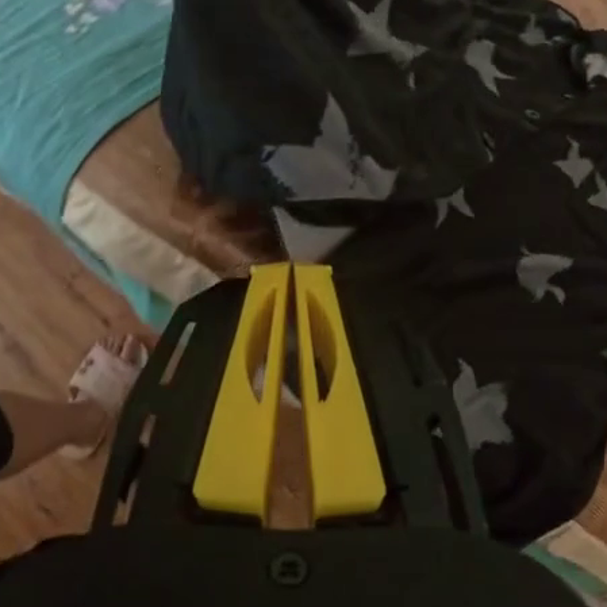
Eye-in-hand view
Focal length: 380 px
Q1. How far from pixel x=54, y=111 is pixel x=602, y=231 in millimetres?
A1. 522 mm

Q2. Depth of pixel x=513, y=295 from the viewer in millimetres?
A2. 285 mm

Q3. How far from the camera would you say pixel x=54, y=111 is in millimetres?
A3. 242 mm

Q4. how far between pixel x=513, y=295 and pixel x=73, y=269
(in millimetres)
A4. 848 mm

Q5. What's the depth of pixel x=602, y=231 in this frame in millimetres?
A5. 316 mm

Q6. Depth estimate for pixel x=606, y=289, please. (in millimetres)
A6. 303 mm

